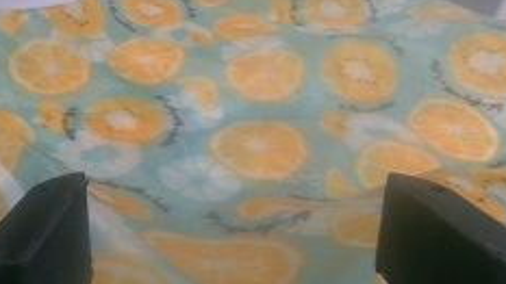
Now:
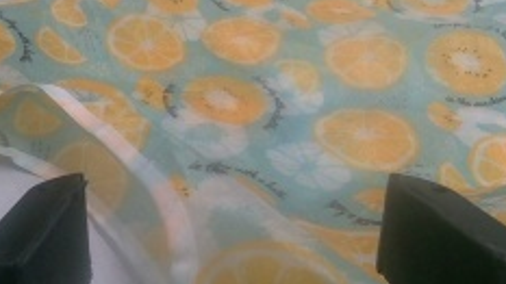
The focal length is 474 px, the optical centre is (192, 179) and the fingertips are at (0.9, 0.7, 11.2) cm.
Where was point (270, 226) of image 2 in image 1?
[114, 240]
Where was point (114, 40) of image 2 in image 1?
[15, 66]
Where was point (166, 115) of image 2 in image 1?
[64, 138]
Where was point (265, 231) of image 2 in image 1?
[109, 245]
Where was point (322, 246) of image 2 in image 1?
[160, 256]
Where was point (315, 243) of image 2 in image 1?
[154, 254]
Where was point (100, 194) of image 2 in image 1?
out of view
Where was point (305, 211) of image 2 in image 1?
[180, 223]
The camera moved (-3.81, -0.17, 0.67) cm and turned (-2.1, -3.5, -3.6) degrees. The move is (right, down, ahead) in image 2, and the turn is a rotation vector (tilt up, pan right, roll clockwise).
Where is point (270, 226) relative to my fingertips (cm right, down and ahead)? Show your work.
Same point in image 1: (114, 240)
Lens distortion: small
Without the rotation = (114, 240) rotated by (2.1, 3.5, 3.6) degrees = (141, 218)
Disparity in x = 141 - 270 = -129 px
Pixels from centre = 141 - 192 = -51 px
Depth = (focal length · move right - pixels from centre · move ahead) / disparity = (474 · (-3.81) - (-51) · 0.67) / (-129) = (-1805.94 - (-34.17)) / (-129) = -1771.77 / (-129) = 13.7 cm
Right of the camera = (x - centre x) · depth / focal length = (270 - 192) · 13.7 / 474 = 2.3 cm
Down from the camera = (y - centre y) · depth / focal length = (226 - 179) · 13.7 / 474 = 1.4 cm
Offset = (right, down, depth) - fingertips = (2.3, 1.4, 13.7) - (0.9, 0.7, 11.2) = (1.4, 0.7, 2.5) cm
Between the fingers? no
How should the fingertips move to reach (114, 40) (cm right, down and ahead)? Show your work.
Same point in image 1: (15, 66)
Lens distortion: small
Without the rotation = (15, 66) rotated by (2.1, 3.5, 3.6) degrees = (54, 40)
Disparity in x = 54 - 114 = -60 px
Pixels from centre = 54 - 192 = -138 px
Depth = (focal length · move right - pixels from centre · move ahead) / disparity = (474 · (-3.81) - (-138) · 0.67) / (-60) = (-1805.94 - (-92.46)) / (-60) = -1713.48 / (-60) = 28.6 cm
Right of the camera = (x - centre x) · depth / focal length = (114 - 192) · 28.6 / 474 = -4.7 cm
Down from the camera = (y - centre y) · depth / focal length = (40 - 179) · 28.6 / 474 = -8.4 cm
Offset = (right, down, depth) - fingertips = (-4.7, -8.4, 28.6) - (0.9, 0.7, 11.2) = (-5.6, -9.1, 17.4) cm
Between the fingers? no
